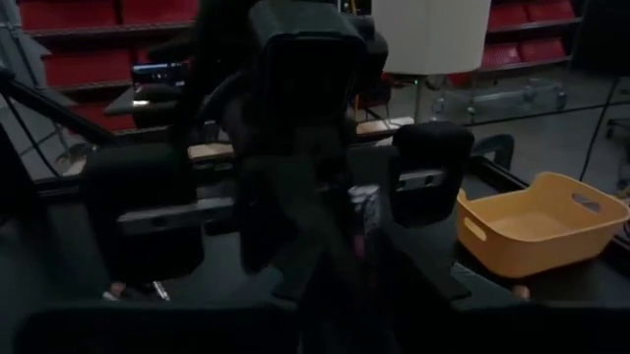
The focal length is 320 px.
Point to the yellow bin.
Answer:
[536, 231]

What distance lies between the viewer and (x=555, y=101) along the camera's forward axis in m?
3.34

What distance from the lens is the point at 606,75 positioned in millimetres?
3158

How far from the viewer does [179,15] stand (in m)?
2.12

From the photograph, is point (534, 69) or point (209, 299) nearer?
point (209, 299)

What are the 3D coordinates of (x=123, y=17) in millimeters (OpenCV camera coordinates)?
(-1236, -1025, 2009)

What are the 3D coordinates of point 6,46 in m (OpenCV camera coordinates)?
(-2.126, -0.901, 2.171)

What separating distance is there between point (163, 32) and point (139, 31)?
152 mm

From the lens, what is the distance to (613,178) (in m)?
2.07

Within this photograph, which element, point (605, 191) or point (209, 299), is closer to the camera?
point (209, 299)

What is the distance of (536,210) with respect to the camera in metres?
0.40

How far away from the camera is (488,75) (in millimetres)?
3184

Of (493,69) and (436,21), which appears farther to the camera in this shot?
(493,69)

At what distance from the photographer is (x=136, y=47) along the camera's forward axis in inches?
84.53

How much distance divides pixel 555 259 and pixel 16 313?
1.761ft

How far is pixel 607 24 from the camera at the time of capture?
9.645ft

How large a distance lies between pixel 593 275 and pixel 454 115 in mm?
3139

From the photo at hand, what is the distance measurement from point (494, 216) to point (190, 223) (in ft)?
1.23
